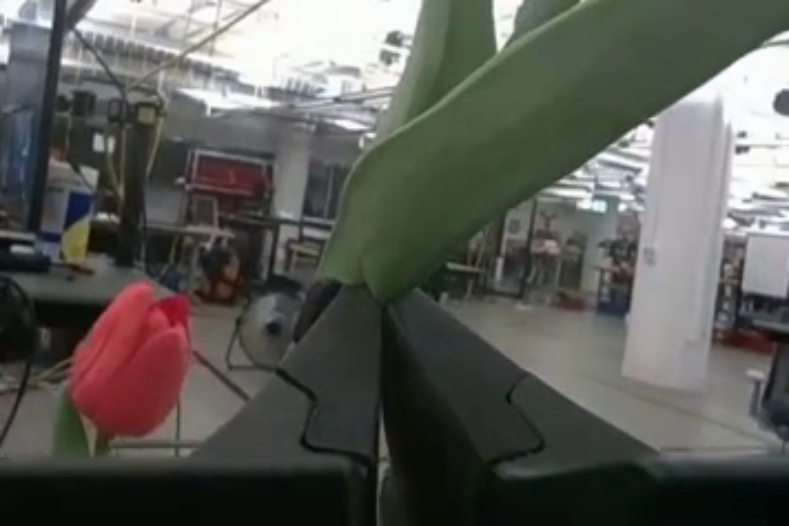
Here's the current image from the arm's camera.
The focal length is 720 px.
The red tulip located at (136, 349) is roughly 1.4 inches across.
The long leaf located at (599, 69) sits 3.9 inches from the camera.
